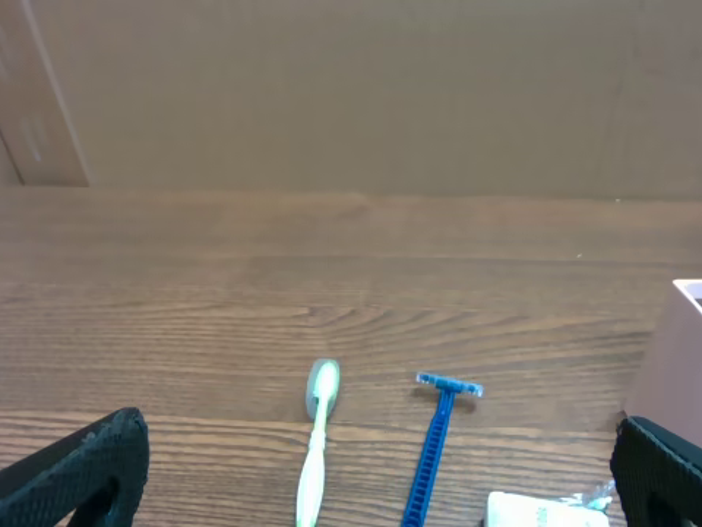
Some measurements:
front-most of the point at x=68, y=346, the point at x=256, y=419 - the point at x=256, y=419
foreground pick, the point at x=146, y=94 vs the point at x=692, y=460 - the point at x=692, y=460
the point at x=395, y=177 distance from lens - 60.1 cm
closest between the point at x=89, y=110 and the point at x=163, y=441 - the point at x=163, y=441
Distance (the point at x=89, y=110, the point at x=146, y=94) - 8.1 cm
Distance (the point at x=692, y=460, the point at x=163, y=441) - 29.4 cm
